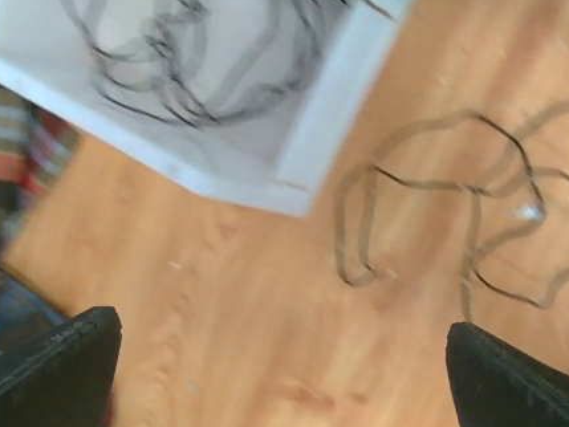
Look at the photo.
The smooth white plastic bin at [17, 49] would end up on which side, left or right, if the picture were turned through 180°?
Right.

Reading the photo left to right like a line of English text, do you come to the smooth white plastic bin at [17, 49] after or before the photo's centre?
Before.

